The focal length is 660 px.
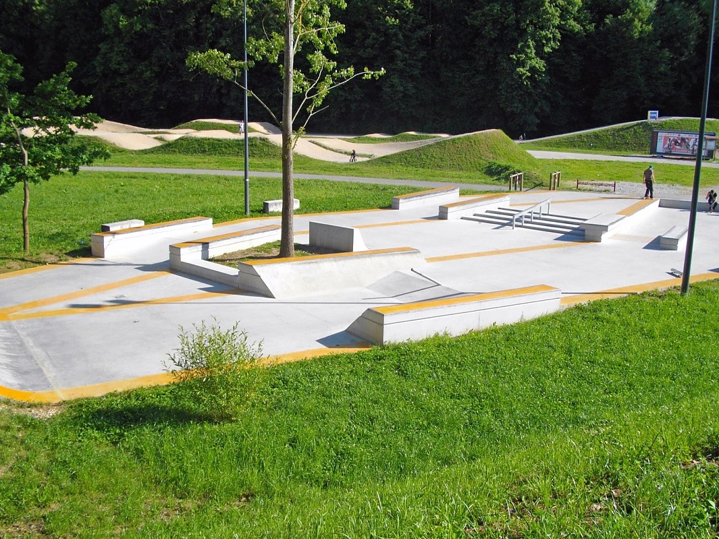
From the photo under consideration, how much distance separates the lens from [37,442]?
21.2ft

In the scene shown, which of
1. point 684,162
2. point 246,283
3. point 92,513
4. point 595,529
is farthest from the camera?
point 684,162

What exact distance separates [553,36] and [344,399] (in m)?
58.7

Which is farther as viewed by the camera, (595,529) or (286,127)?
(286,127)

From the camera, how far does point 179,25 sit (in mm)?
60830

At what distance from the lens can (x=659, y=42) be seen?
2276 inches

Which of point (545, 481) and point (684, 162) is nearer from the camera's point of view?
point (545, 481)

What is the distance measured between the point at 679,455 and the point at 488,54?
196 ft

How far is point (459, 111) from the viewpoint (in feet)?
214

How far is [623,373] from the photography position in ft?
28.8

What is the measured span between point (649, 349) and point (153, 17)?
61.7 metres

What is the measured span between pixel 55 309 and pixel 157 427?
5.74 m

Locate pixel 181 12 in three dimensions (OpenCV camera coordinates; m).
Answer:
(-16.16, -23.43, 60.83)

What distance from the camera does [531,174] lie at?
3349 cm

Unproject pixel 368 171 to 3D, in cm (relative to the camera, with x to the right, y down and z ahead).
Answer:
(48, -489, 3315)

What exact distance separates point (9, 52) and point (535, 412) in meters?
74.3

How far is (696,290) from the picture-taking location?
12.8 m

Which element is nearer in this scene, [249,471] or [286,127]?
[249,471]

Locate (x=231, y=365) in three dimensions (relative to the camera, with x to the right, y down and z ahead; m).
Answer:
(-1.36, 1.02, 7.07)

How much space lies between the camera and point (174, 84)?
65.0m

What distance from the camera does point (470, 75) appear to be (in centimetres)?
6346

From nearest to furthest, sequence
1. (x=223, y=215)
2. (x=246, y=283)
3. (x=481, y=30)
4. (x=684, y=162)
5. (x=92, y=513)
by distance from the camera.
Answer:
(x=92, y=513), (x=246, y=283), (x=223, y=215), (x=684, y=162), (x=481, y=30)

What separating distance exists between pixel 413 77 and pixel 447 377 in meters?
60.4
